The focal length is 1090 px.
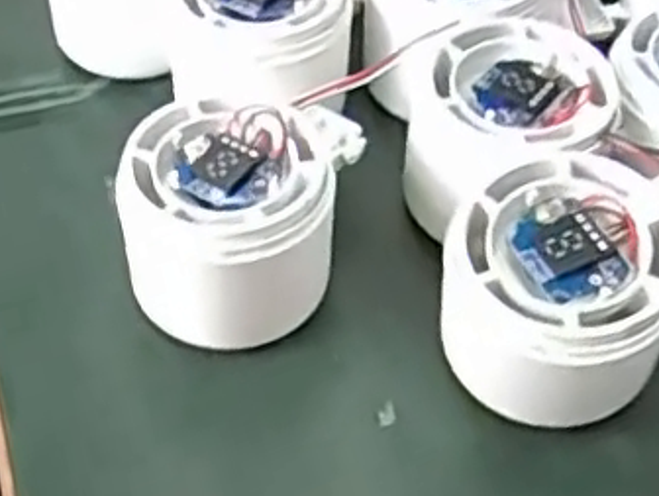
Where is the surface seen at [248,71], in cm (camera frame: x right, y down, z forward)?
(-2.5, -5.4, 33.4)

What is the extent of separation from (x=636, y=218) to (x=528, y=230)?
26 mm

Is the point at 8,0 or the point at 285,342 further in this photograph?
the point at 8,0

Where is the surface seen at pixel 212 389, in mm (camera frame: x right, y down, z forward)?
(-34, 41, 312)

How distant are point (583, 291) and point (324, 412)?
8.0 centimetres

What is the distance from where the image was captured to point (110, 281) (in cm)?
32.9

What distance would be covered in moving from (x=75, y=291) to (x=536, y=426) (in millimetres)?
142

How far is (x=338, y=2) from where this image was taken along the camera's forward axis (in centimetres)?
34.2

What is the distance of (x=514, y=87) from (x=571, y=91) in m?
0.017

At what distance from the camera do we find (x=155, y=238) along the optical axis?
0.938 feet

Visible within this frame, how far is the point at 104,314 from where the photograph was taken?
0.325 metres

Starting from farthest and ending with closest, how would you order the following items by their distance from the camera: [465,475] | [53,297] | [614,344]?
[53,297]
[465,475]
[614,344]

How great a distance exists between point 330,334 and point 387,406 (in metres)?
0.029

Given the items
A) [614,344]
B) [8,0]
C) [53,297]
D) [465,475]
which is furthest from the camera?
[8,0]

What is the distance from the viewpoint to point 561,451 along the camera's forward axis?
29.7 centimetres

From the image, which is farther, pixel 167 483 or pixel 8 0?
pixel 8 0

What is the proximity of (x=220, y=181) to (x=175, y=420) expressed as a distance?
0.230 feet

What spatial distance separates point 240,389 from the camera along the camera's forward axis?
1.021 ft

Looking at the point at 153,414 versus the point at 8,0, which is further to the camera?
the point at 8,0

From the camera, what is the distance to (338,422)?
0.303 meters

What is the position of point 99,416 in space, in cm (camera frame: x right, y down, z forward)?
(-6.6, 4.8, 30.8)

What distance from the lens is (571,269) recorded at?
0.273 metres

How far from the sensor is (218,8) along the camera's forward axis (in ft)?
1.122
